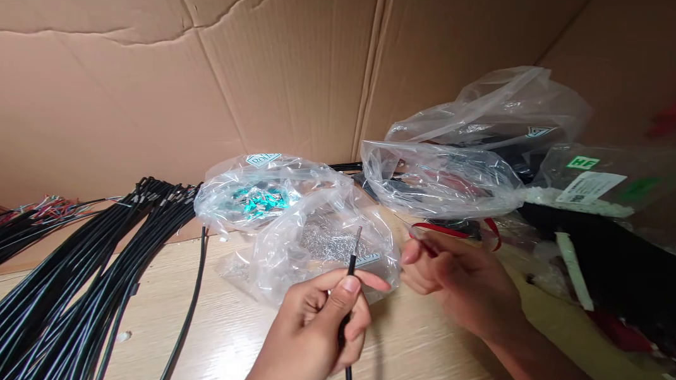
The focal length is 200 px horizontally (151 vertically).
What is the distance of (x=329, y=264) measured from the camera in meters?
0.286

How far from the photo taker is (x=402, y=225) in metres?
0.391

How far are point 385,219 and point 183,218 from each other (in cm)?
38.2

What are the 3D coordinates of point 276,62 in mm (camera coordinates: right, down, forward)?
(-92, -251, 298)

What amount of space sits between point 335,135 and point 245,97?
0.192 metres

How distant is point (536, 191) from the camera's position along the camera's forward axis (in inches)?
15.26

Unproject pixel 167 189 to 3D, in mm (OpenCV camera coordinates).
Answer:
(-351, -2, 388)

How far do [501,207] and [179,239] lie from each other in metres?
0.521

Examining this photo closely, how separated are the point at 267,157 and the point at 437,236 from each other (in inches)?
12.29

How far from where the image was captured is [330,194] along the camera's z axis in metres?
0.277

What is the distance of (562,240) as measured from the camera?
32.1 cm

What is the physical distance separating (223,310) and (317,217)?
0.697 ft

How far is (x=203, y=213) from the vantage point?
280mm

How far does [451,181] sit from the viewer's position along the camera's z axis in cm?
43.0

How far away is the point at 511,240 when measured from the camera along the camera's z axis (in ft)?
1.212

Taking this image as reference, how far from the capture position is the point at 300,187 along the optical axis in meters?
0.453

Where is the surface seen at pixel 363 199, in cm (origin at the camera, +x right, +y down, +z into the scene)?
(5.9, 3.2, 47.4)

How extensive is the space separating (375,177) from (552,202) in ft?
1.001
